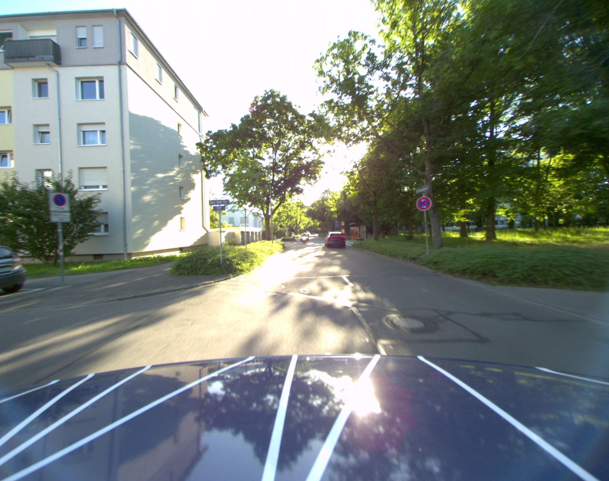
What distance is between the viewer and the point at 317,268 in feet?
38.0

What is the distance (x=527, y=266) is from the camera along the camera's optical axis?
6625 mm

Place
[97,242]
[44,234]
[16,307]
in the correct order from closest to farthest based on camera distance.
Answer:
[16,307]
[44,234]
[97,242]

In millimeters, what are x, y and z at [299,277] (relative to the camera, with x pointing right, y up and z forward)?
(-204, -1393, 9205)

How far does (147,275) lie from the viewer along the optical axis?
10.2 meters

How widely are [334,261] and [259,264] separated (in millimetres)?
4275

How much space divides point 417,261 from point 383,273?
2.22 metres

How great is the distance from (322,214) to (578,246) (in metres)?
51.2

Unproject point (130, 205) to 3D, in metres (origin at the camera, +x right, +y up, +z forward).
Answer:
(-10.57, 2.14, 14.31)

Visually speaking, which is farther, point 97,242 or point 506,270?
point 97,242

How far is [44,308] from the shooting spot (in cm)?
611

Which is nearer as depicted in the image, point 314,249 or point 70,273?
point 70,273

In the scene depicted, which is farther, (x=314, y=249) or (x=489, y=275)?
(x=314, y=249)

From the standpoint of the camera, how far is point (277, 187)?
2466 cm

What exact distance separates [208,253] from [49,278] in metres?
6.37

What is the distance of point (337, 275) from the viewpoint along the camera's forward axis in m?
9.44

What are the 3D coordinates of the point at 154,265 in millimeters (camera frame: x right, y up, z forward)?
(-8059, -1356, 12823)

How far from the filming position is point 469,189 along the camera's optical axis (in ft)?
48.9

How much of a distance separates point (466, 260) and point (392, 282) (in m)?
2.46

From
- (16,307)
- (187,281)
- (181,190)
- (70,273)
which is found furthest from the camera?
(181,190)

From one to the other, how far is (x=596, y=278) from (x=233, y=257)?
35.8ft

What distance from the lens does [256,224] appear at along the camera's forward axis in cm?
6026

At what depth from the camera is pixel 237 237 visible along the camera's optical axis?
105ft
